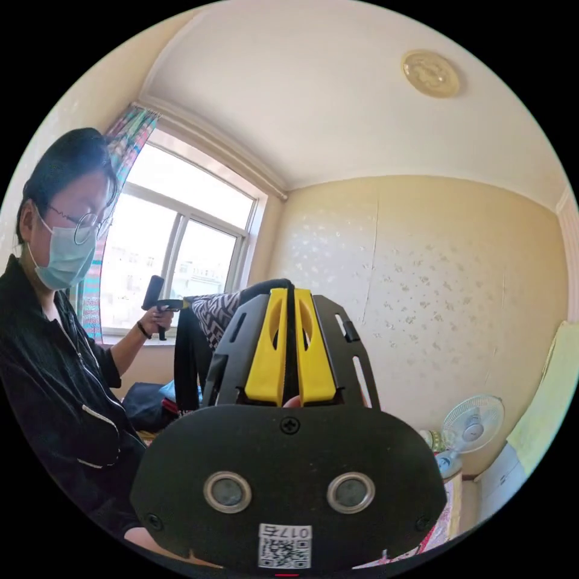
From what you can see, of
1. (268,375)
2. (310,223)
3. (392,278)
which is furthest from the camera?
(310,223)

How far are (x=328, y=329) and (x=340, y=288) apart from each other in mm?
1502

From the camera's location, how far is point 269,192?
191.0cm

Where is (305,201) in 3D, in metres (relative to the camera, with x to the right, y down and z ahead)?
(0.188, -1.149, 1.889)

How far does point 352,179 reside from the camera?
5.052ft

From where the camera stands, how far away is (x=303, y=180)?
1.86 meters

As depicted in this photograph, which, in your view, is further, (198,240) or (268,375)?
(198,240)

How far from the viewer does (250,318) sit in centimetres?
8.9

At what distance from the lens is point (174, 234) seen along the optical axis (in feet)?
4.43

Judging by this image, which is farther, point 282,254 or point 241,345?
point 282,254

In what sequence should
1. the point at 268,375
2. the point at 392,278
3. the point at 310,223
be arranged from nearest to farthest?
the point at 268,375, the point at 392,278, the point at 310,223

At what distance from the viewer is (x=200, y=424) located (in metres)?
0.04

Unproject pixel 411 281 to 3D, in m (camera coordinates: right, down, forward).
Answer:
(0.971, -0.105, 1.148)

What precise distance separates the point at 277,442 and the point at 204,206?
2.03m

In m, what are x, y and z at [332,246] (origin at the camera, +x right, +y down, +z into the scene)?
(0.422, -0.477, 1.611)

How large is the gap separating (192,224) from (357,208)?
167.8 centimetres

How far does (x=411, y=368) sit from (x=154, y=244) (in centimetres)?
243.4

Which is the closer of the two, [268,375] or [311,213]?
[268,375]

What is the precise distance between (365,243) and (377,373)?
3.721 feet

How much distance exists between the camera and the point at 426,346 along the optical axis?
102.0cm

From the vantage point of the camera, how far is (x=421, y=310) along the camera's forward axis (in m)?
1.08

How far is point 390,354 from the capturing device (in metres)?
1.18

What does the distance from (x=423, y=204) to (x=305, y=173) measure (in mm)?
1356
